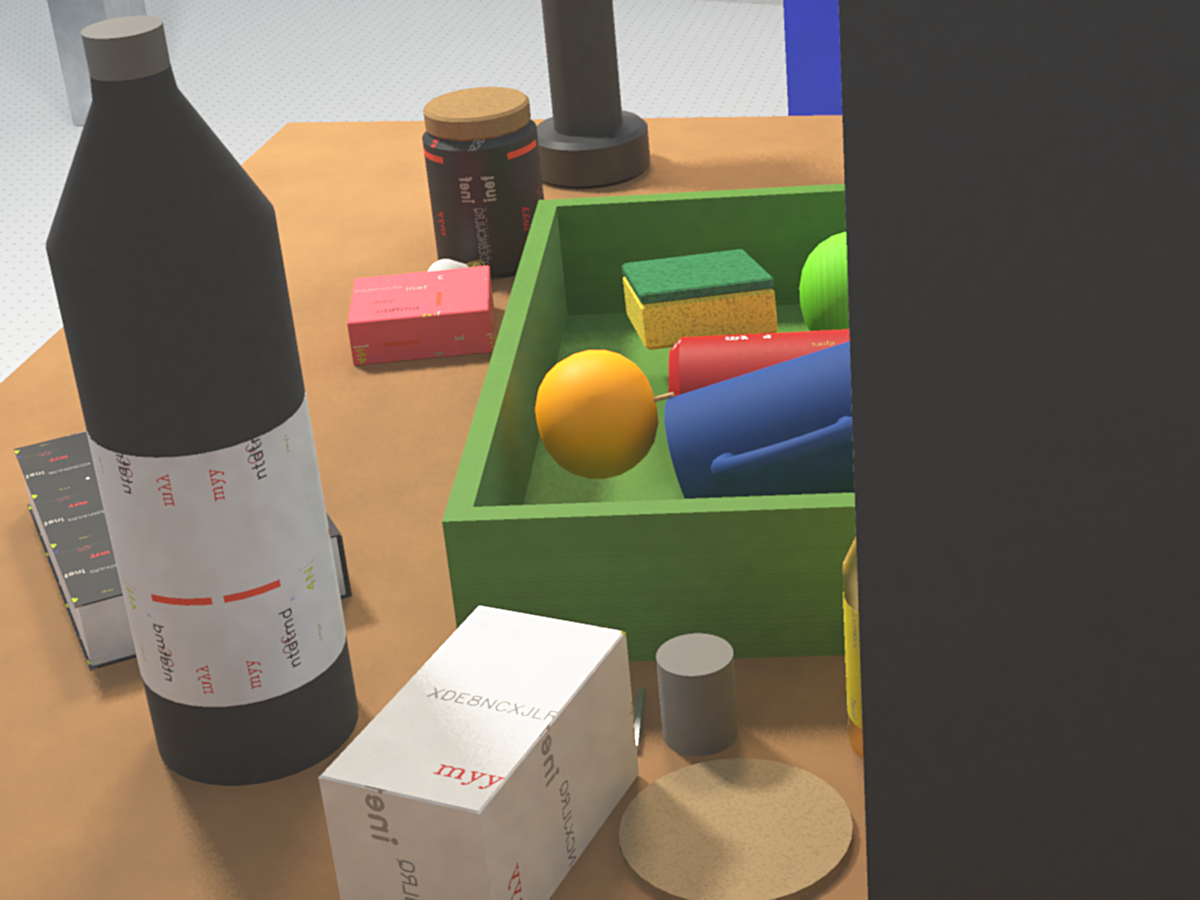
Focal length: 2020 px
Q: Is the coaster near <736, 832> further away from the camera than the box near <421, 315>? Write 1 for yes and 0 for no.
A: 0
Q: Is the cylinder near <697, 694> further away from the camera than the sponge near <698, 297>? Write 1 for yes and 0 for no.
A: 0
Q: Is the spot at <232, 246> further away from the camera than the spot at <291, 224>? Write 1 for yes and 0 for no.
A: 0
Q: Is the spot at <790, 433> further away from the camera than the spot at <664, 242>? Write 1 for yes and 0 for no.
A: 0
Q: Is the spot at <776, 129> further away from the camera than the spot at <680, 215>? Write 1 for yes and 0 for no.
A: 1
